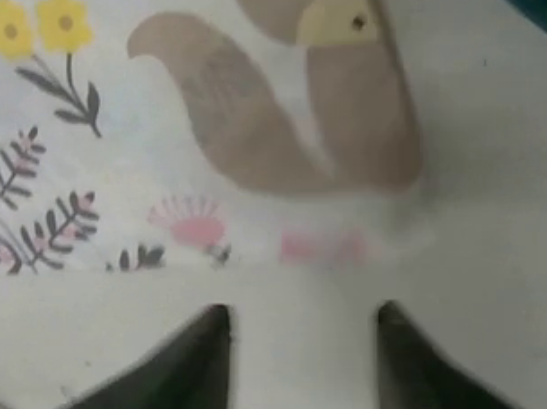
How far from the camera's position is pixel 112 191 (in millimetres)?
205

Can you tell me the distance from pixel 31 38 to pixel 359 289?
0.348ft

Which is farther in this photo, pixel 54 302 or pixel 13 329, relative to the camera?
pixel 13 329

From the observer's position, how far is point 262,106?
0.550ft

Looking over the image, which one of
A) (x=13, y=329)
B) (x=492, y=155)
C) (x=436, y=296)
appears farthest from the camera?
(x=13, y=329)

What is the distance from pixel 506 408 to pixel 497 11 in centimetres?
8.0

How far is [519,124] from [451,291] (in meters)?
0.05

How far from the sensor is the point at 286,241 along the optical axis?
0.19m

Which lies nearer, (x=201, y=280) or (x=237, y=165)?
(x=237, y=165)

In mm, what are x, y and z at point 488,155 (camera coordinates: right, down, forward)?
(47, -11, 151)

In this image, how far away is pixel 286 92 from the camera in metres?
0.16

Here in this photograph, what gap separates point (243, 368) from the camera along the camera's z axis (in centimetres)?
22.8

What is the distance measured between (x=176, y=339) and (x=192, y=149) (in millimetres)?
76

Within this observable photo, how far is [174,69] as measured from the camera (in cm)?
17.2

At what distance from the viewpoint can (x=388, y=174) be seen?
164 millimetres

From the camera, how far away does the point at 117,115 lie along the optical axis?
187 mm

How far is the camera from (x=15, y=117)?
0.666 feet

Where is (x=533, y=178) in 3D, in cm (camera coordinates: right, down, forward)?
(5.6, -0.6, 15.0)

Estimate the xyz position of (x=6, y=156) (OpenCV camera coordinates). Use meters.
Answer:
(-0.078, -0.014, 0.215)

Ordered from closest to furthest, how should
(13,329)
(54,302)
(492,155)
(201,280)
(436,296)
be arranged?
(492,155)
(436,296)
(201,280)
(54,302)
(13,329)

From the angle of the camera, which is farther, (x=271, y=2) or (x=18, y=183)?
(x=18, y=183)

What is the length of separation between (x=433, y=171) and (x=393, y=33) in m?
0.03

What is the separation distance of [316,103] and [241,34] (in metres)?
0.02
